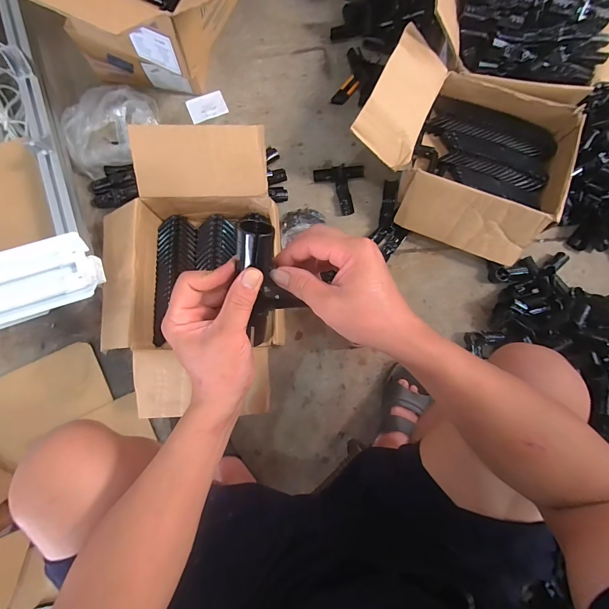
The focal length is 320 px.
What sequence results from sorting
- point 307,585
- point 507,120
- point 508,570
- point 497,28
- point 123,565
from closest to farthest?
point 123,565 < point 508,570 < point 307,585 < point 497,28 < point 507,120

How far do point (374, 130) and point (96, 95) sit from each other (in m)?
0.676

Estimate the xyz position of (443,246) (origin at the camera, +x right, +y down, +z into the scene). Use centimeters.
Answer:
(34.1, -14.3, 78.7)

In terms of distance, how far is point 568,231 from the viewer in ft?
2.721

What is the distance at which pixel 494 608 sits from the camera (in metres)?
0.365

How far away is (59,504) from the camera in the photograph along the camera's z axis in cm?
31.8

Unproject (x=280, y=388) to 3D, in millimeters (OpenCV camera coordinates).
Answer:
(-56, 199, 757)

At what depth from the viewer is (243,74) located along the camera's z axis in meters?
0.874

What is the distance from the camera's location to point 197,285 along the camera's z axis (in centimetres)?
28.7

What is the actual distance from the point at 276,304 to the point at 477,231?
621mm

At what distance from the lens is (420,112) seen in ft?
2.322

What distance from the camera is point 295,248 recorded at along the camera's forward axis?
297 mm

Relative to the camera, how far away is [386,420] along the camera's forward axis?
70.8 centimetres

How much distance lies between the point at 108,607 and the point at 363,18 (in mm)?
1217

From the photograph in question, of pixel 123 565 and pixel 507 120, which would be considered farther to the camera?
pixel 507 120

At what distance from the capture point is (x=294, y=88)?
2.854 feet

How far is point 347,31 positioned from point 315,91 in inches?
8.27

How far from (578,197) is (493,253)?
301 mm

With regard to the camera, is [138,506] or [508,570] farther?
[508,570]

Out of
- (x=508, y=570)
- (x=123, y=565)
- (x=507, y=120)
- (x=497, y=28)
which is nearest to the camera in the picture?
(x=123, y=565)

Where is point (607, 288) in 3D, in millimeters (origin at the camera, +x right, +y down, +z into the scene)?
(774, -42, 821)

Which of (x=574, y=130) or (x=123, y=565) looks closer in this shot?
(x=123, y=565)

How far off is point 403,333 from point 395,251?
0.574 m
